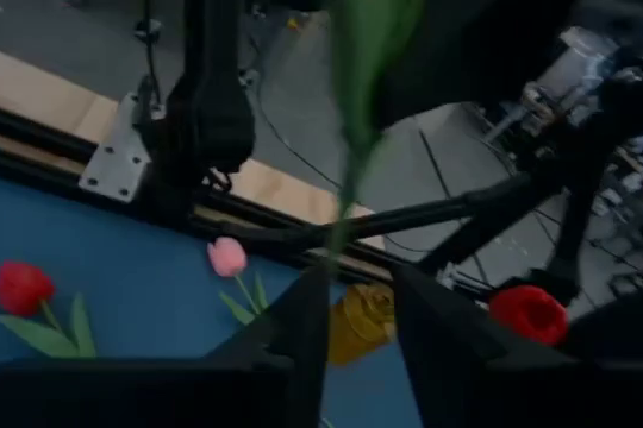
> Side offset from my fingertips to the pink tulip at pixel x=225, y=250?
12.7 cm left
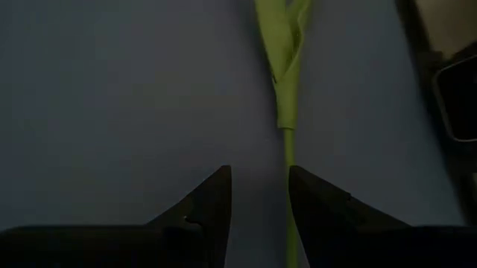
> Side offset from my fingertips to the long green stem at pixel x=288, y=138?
1.4 cm right
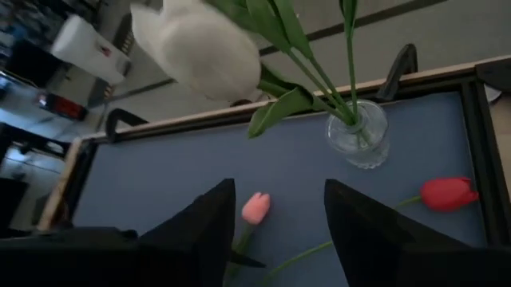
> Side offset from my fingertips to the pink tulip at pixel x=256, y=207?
1.3 cm left
